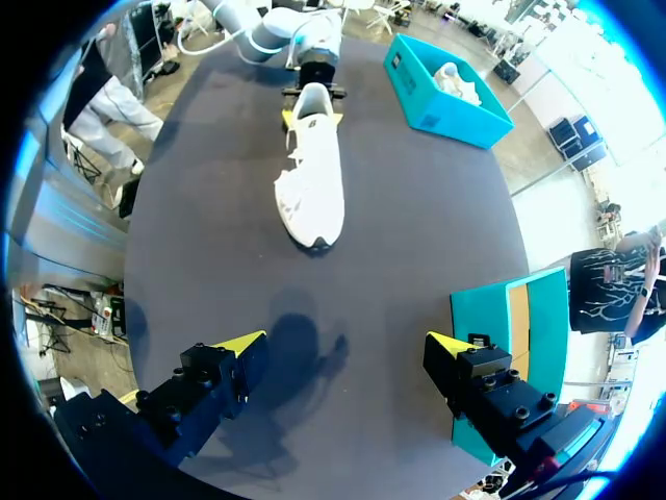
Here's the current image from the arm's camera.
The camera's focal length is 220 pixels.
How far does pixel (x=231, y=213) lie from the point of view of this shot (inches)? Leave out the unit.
13.1

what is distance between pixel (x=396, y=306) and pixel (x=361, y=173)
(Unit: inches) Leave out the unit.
10.2

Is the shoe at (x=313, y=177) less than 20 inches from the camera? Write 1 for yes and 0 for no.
1

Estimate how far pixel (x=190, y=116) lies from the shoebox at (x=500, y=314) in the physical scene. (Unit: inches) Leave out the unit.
29.8

